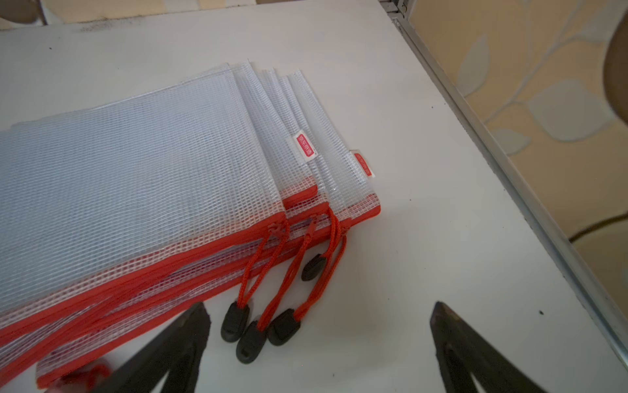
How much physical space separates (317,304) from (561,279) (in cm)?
20.2

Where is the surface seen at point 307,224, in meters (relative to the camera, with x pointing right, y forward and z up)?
(-0.006, 0.178, -0.022)

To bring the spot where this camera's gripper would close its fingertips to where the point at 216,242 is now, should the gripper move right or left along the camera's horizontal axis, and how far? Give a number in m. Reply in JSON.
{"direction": "left", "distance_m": 0.069}

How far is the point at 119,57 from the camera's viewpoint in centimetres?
25.7

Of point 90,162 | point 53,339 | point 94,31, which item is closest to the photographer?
point 53,339

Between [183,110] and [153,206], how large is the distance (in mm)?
101

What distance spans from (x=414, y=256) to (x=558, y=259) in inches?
5.10

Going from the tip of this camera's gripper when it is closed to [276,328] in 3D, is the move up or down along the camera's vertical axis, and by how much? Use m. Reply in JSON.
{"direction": "down", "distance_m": 0.032}

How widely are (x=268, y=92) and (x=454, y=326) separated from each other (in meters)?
0.245

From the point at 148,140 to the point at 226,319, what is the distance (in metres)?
0.163

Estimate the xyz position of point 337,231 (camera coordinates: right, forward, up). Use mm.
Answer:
(18, 172, -26)

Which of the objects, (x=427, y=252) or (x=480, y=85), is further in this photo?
(x=480, y=85)

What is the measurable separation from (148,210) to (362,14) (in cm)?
36.9

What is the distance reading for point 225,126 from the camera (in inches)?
8.28

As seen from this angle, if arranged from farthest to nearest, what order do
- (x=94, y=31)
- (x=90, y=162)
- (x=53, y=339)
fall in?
(x=94, y=31)
(x=90, y=162)
(x=53, y=339)

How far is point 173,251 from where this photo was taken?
149mm

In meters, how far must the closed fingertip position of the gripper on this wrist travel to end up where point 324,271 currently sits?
0.072

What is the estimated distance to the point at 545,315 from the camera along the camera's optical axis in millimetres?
167

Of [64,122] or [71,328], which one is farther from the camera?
[64,122]

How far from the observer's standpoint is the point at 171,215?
0.165m

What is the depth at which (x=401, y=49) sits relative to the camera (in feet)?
0.975

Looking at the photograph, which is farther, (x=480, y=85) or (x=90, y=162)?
(x=480, y=85)

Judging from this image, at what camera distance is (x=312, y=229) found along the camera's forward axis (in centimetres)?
17.2

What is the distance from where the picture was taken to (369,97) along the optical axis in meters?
0.253

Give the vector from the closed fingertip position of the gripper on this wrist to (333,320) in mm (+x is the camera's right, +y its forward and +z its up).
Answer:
(13, 60, -32)

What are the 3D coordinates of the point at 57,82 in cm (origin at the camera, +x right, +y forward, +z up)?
(-27.4, 23.3, 11.1)

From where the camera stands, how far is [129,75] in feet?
0.797
